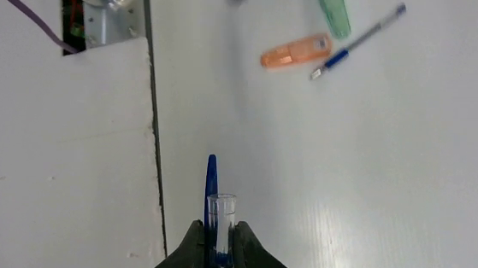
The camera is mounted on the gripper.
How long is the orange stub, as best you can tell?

8.4 cm

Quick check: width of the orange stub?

2.6 cm

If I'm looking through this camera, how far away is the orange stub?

40.0 cm

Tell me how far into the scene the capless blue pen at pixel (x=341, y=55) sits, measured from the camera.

40.0 cm

